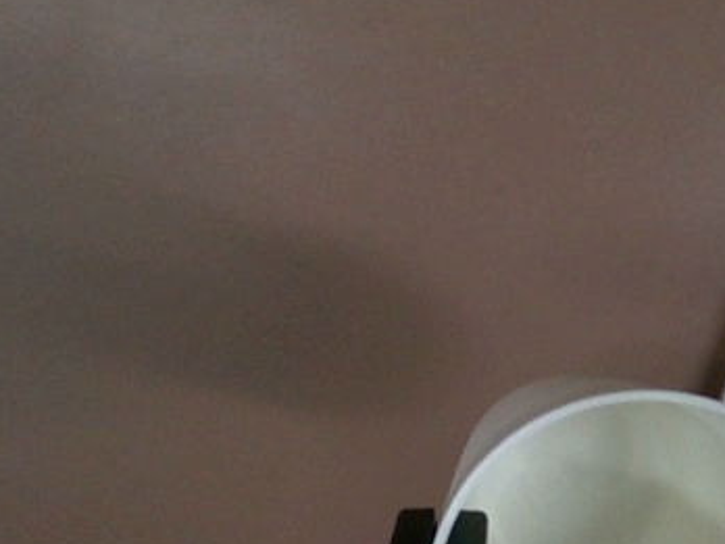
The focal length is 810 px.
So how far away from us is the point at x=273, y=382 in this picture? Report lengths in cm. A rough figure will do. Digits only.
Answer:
35
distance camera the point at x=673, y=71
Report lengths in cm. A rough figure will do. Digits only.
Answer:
31
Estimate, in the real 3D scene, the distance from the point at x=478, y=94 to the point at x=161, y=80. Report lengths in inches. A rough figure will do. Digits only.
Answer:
5
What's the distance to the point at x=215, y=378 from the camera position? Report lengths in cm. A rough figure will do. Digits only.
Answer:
36
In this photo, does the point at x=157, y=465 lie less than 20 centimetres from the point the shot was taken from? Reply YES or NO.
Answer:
NO
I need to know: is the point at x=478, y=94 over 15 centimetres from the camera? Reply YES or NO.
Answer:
YES
